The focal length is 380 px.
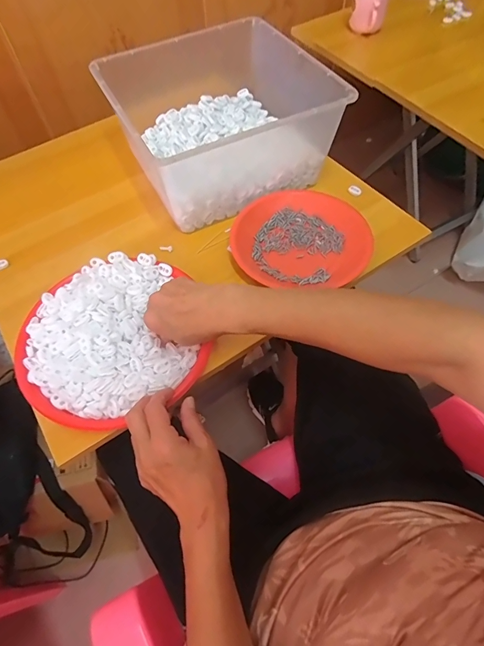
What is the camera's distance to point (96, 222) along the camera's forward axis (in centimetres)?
60.3

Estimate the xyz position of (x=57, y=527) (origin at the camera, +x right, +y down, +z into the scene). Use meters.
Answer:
(-0.385, 0.428, 0.755)

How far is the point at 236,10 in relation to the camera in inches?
37.39

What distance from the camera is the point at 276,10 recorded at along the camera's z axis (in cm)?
97.6

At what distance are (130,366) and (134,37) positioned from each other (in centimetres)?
79.2

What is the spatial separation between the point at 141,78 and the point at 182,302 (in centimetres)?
45.3

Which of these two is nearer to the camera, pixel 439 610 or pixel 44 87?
pixel 439 610

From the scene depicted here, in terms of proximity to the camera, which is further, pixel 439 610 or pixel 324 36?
pixel 324 36

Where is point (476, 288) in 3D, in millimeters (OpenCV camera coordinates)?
(657, -94, 1089)

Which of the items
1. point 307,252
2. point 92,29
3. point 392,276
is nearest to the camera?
point 307,252

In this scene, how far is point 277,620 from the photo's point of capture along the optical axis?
1.087 feet

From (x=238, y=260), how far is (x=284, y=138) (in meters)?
0.191

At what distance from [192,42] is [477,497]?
2.507 ft

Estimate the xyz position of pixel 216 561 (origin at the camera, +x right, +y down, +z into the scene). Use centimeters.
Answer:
(-2.3, 21.1, 32.2)

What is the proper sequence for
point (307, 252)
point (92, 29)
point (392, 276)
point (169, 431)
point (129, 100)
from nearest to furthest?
point (169, 431) → point (307, 252) → point (129, 100) → point (92, 29) → point (392, 276)

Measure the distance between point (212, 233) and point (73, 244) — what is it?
21.8cm

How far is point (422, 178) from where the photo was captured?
1.227 metres

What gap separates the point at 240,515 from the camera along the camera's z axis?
1.445 ft

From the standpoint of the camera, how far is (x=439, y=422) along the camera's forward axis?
0.490 m

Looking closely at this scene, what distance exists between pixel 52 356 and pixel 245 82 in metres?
0.594

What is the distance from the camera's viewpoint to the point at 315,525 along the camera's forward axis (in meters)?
0.381

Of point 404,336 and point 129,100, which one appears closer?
point 404,336

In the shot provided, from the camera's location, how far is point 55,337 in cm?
44.4
